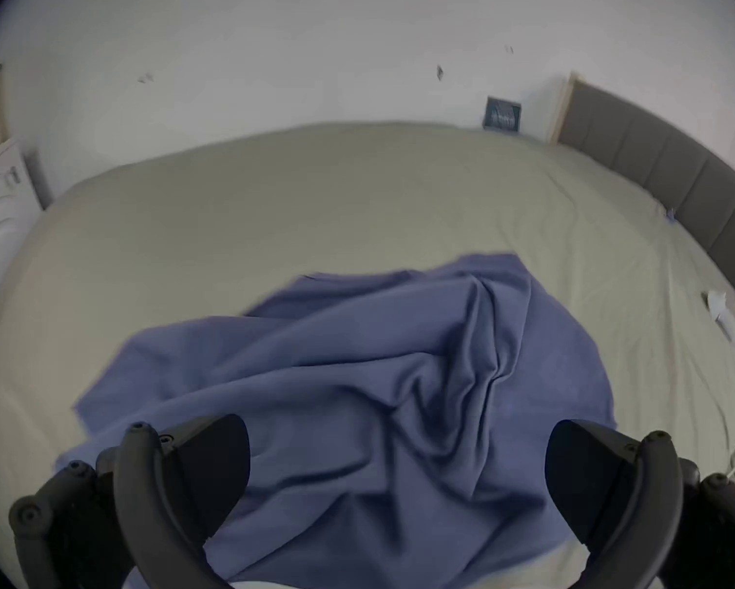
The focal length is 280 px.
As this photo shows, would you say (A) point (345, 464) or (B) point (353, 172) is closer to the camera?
(A) point (345, 464)

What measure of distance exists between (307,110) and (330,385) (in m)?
0.887

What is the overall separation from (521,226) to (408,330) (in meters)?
0.312

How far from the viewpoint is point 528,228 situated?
372 mm

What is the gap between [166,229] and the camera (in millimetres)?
354

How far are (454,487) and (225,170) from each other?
0.622 m

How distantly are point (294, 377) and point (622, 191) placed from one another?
95.6 cm

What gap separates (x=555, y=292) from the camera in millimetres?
286

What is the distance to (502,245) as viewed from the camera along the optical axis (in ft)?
1.112

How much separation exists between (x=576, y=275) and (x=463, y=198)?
21.7cm

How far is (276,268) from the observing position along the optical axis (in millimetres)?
298

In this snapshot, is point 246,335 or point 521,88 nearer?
point 246,335

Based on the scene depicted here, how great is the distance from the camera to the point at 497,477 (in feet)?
0.490

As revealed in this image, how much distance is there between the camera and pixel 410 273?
285 millimetres

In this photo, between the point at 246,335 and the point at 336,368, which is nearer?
the point at 336,368

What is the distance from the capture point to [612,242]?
372 millimetres

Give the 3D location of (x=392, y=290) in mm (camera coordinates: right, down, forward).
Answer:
(18, -3, 200)

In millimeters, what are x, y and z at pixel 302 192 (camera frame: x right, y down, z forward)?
(-105, -161, 416)

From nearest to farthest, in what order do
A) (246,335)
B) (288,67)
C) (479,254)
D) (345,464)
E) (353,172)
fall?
(345,464) → (246,335) → (479,254) → (353,172) → (288,67)

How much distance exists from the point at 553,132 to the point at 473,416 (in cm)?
131.2

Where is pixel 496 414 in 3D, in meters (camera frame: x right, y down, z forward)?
(0.093, 0.090, 0.177)

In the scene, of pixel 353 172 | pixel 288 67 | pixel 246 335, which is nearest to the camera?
pixel 246 335

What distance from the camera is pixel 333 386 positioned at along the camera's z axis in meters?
0.172
